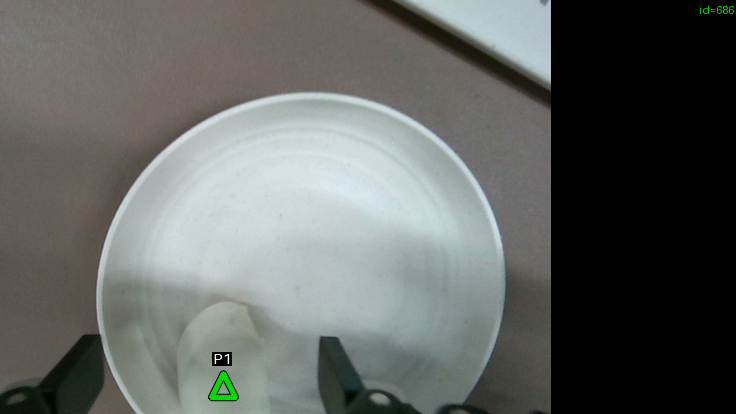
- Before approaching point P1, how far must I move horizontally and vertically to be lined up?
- right 5 mm / down 17 mm
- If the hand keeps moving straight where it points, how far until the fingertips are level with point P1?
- 12 mm
